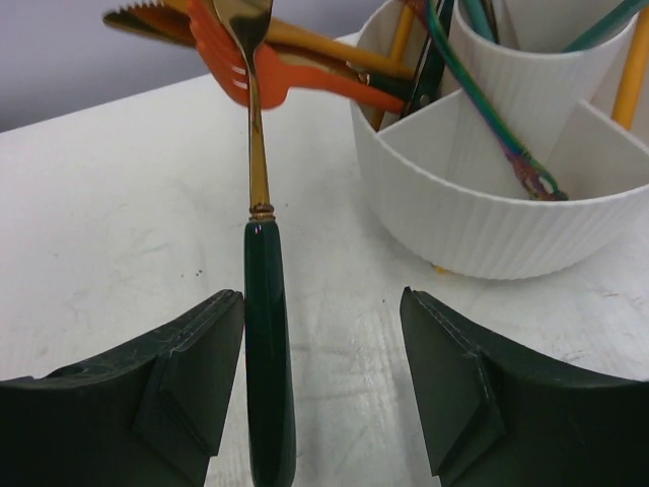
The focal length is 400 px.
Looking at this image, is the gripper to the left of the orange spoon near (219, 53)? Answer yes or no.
No
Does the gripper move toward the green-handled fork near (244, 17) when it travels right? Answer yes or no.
No
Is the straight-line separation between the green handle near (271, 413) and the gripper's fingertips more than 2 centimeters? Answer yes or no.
Yes
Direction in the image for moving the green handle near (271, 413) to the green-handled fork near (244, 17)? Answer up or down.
Up
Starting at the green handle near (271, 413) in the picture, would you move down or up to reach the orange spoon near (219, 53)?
Up
